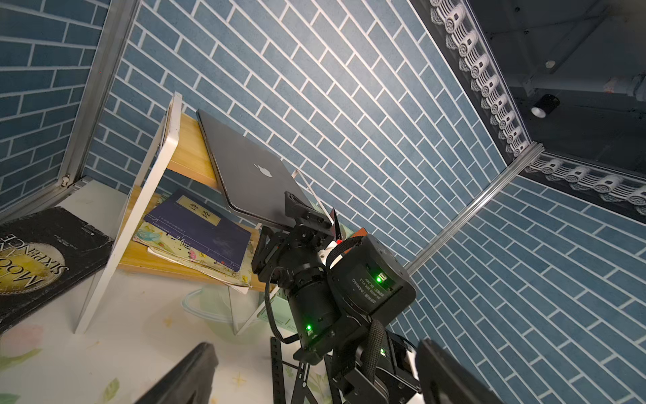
Operator: Is the blue book at (199, 227) less than 50 centimeters from where the fingers end?
Robot: Yes
Operator: Is the laptop lid at (251, 178) less than 12 centimeters from where the fingers end?
Robot: No
